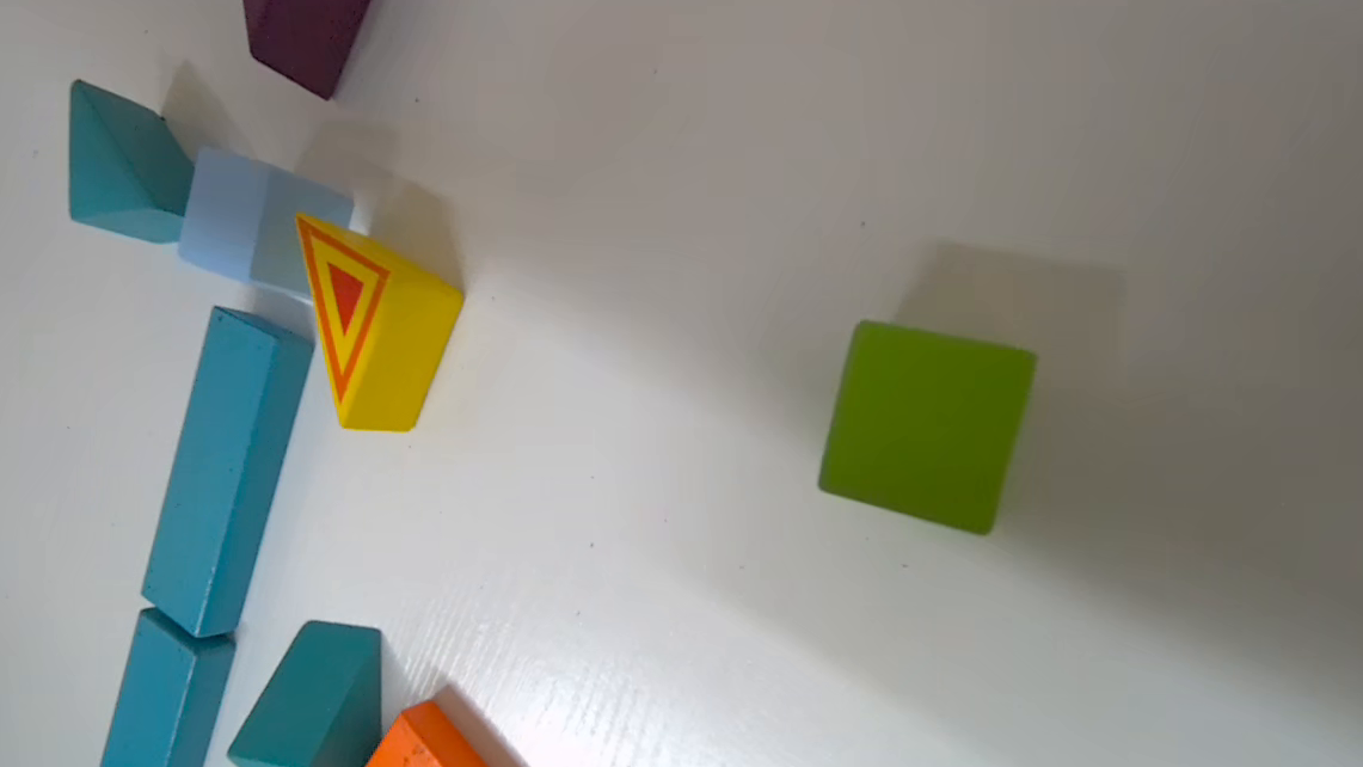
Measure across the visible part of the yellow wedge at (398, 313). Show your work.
Physical span ≈ 3.7 cm
Endpoints: (320, 329), (463, 301)
Apparent span = √((463 − 320)² + (329 − 301)²) = 146 px
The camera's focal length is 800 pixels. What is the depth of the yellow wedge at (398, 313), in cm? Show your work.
Distance from the camera = focal length × physical span ÷ apparent span = 800 × 3.7 ÷ 146 = 20.3 cm
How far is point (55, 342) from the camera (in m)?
0.285
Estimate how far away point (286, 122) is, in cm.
24.1
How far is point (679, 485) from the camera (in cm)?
18.9
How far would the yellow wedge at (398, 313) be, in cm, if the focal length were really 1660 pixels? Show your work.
Distance from the camera = focal length × physical span ÷ apparent span = 1660 × 3.7 ÷ 146 = 42.1 cm
